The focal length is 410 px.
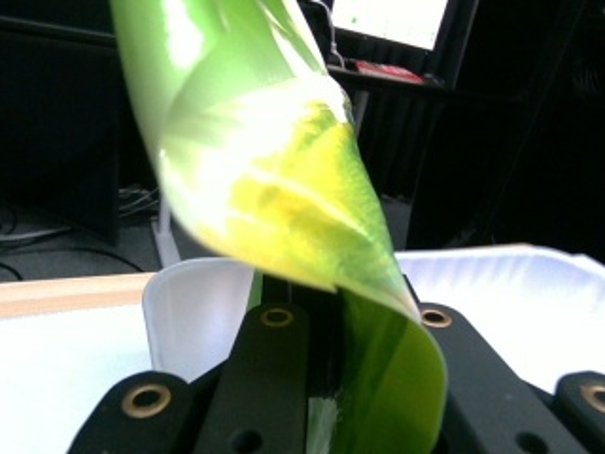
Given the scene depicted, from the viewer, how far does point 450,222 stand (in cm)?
156.1

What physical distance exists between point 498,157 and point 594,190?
0.980 ft

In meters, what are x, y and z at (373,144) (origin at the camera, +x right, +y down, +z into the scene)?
(0.373, -0.435, 2.174)

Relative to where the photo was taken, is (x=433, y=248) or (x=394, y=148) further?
(x=394, y=148)

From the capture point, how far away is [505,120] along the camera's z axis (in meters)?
1.380

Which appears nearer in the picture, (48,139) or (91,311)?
(91,311)

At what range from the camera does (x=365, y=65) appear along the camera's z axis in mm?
1296

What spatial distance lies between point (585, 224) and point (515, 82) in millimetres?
507

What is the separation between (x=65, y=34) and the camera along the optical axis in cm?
73.3

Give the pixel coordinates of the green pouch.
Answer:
[290,190]

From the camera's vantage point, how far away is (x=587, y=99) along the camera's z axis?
1306mm

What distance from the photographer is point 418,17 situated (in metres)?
1.590

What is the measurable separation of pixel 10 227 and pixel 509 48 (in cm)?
179.9

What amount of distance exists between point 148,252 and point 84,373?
4.567 ft

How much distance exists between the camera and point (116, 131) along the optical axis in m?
1.127

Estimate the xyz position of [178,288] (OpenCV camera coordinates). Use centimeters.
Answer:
(-4.6, 2.3, 15.2)

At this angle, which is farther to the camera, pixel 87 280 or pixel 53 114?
pixel 53 114

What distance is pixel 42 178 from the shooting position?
1.326 m
